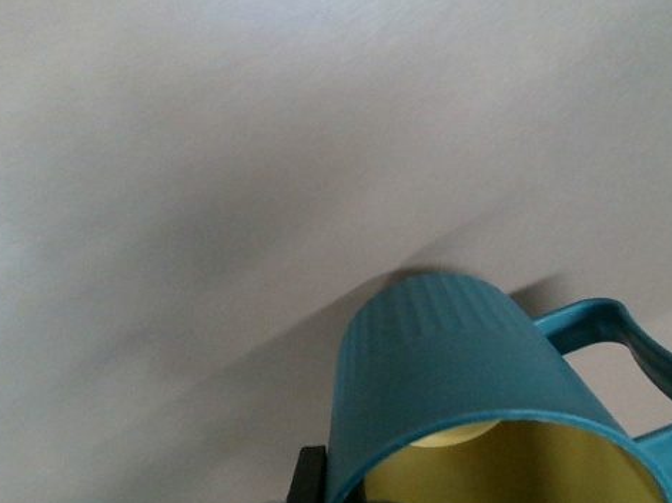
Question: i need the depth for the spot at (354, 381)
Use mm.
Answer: Around 154 mm.

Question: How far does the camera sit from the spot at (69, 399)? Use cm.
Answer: Depth: 22.6 cm.

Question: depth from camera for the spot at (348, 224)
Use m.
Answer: 0.205 m.

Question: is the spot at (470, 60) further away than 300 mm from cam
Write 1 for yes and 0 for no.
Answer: 0

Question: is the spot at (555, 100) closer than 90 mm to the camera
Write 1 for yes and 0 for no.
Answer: 0

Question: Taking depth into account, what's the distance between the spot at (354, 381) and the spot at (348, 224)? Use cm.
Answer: Just about 6.9 cm.

